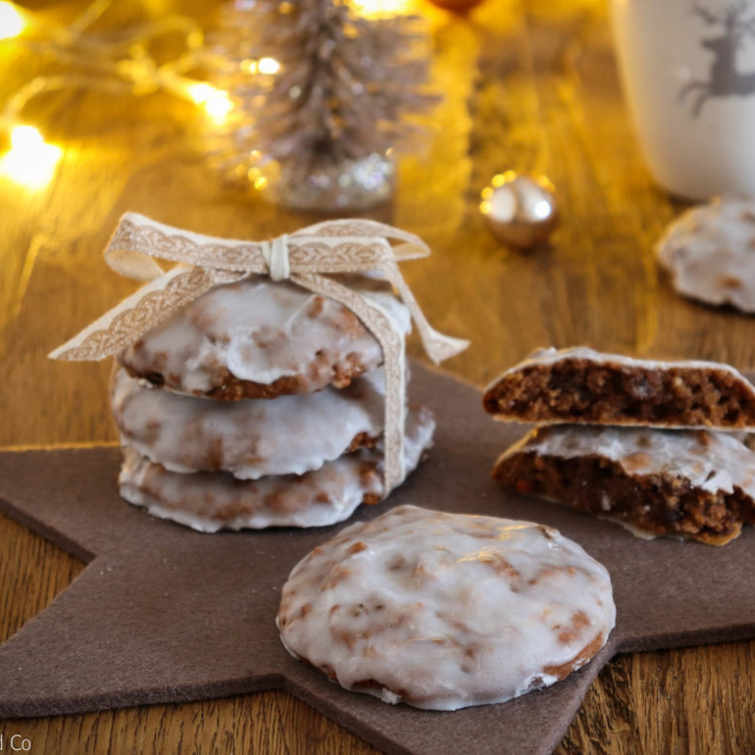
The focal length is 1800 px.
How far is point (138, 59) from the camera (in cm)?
73.4
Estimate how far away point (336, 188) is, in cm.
60.0
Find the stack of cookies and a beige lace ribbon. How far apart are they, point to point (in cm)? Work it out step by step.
Stack of cookies: pixel (259, 409), depth ≈ 42.3 cm
Beige lace ribbon: pixel (278, 266), depth ≈ 43.0 cm
Difference across the image ≈ 3.4 cm
Depth difference = 43.0 − 42.3 = 0.7 cm
Total distance = √(difference across the image² + depth difference²) = √(3.4² + 0.7²) = 3.5 cm
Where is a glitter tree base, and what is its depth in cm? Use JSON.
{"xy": [338, 185], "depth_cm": 59.9}
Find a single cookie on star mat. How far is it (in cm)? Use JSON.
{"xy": [446, 607], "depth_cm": 37.4}
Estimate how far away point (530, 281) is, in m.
0.567
